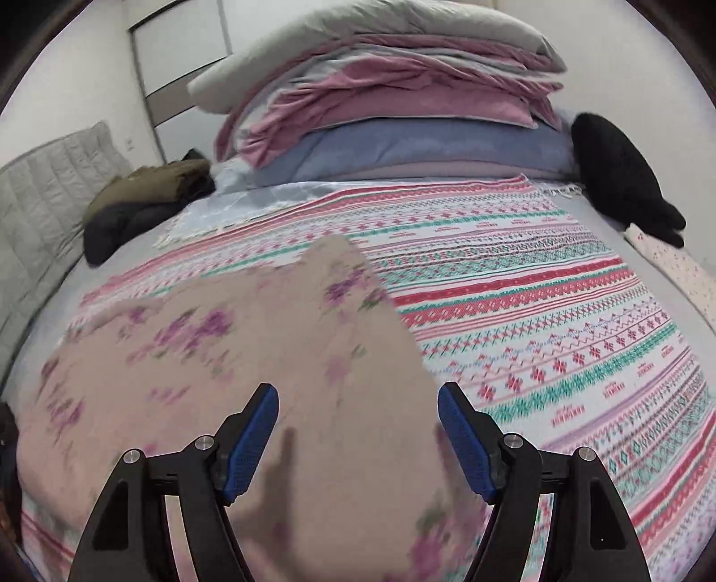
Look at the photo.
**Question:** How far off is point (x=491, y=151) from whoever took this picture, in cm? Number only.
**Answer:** 49.5

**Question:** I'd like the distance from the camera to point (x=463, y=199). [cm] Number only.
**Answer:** 47.9

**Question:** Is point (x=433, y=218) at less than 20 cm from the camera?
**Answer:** no

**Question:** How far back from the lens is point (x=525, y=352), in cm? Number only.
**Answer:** 23.6

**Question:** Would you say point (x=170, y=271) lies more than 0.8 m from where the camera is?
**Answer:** no

